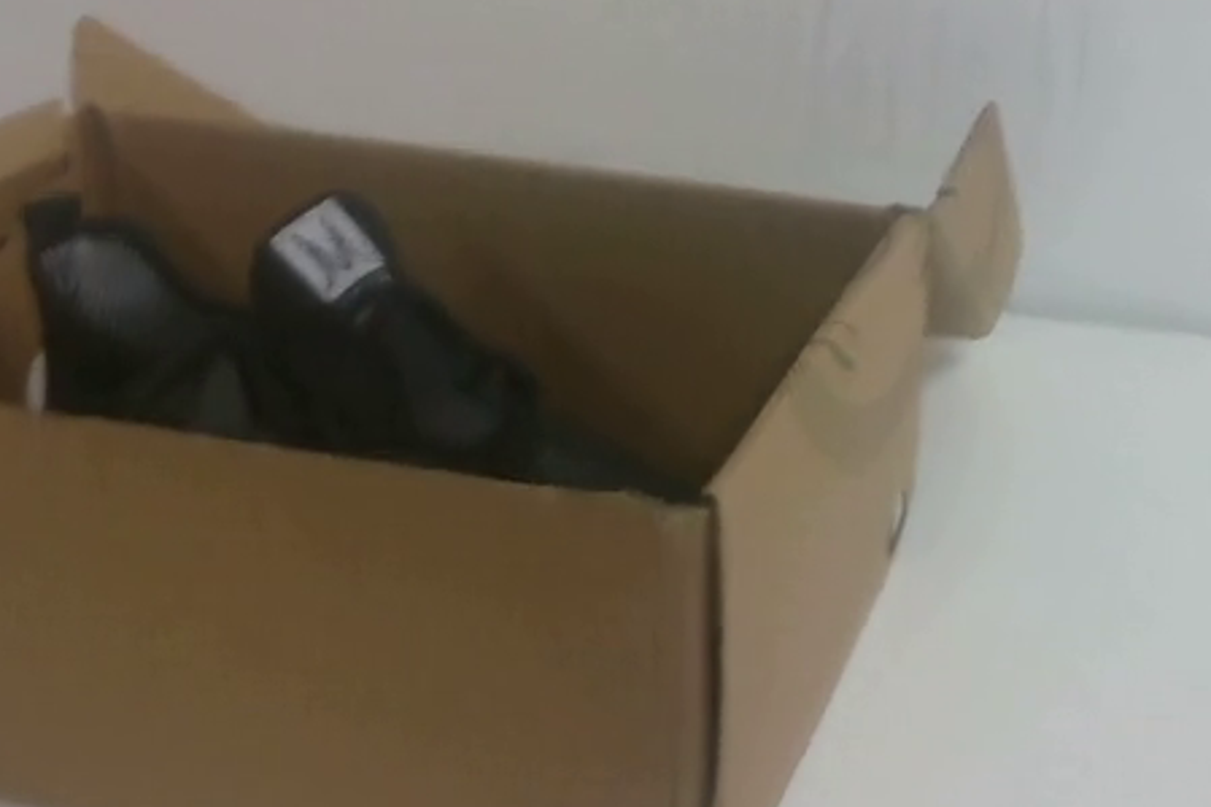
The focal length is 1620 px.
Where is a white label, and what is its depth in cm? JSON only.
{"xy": [327, 249], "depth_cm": 50.9}
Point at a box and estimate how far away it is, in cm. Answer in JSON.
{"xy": [524, 697], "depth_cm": 36.4}
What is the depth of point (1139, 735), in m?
0.479
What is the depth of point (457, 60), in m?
0.804
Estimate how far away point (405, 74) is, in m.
0.816
